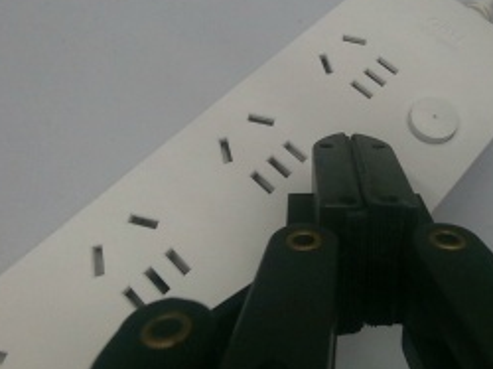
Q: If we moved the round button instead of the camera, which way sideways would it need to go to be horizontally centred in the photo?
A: left
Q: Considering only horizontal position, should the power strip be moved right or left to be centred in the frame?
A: left
